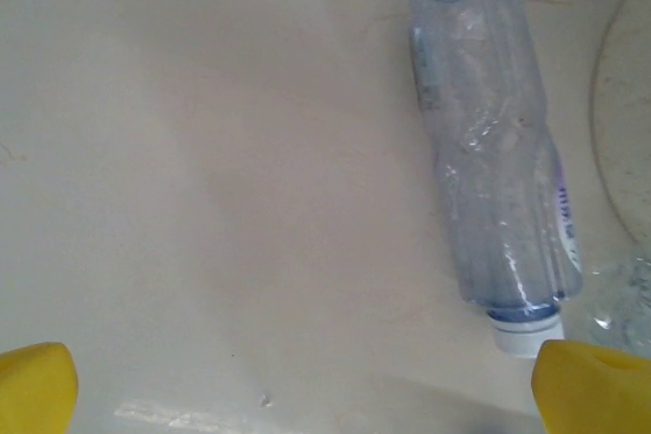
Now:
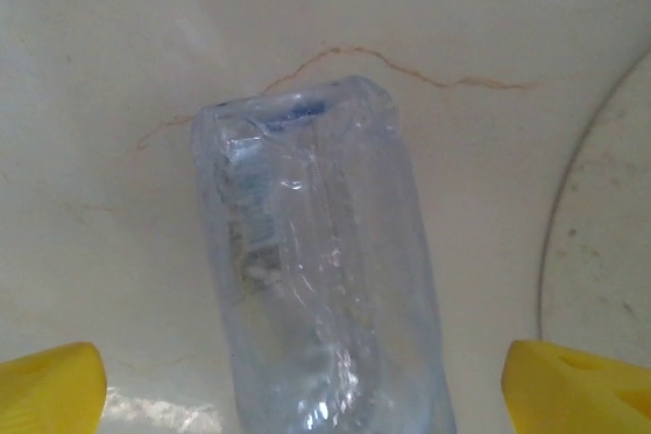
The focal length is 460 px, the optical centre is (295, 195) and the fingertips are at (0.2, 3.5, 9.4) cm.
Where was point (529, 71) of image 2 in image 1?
out of view
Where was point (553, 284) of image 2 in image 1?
[601, 115]
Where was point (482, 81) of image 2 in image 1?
out of view
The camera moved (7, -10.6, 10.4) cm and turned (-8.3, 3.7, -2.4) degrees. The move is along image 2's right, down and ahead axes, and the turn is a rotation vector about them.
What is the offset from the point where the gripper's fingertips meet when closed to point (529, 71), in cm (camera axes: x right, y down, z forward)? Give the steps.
Match in image 1: out of view, so can't triangulate
Depth by eye ≈ 15.2 cm
Right of the camera = (x - centre x) · depth / focal length = (529 - 295) · 15.2 / 460 = 7.7 cm
Down from the camera = (y - centre y) · depth / focal length = (71 - 195) · 15.2 / 460 = -4.1 cm
Offset = (right, down, depth) - fingertips = (7.7, -4.1, 15.2) - (0.2, 3.5, 9.4) = (7.5, -7.6, 5.8) cm
Between the fingers? no
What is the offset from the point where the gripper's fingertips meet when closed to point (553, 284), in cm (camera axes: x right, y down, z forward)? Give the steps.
Match in image 1: (601, 115)
Lens distortion: small
Corrected for the turn = (601, 115) rotated by (8.3, -3.7, 2.4) degrees = (574, 61)
Disparity in y = 61 - 284 = -223 px
Pixels from centre = 61 - 195 = -134 px
Depth = (focal length · move down - pixels from centre · move ahead) / disparity = (460 · (-10.6) - (-134) · 10.4) / (-223) = (-4876 - (-1393.6)) / (-223) = -3482.4 / (-223) = 15.6 cm
Right of the camera = (x - centre x) · depth / focal length = (553 - 295) · 15.6 / 460 = 8.7 cm
Down from the camera = (y - centre y) · depth / focal length = (284 - 195) · 15.6 / 460 = 3.0 cm
Offset = (right, down, depth) - fingertips = (8.7, 3.0, 15.6) - (0.2, 3.5, 9.4) = (8.5, -0.5, 6.2) cm
Between the fingers? no
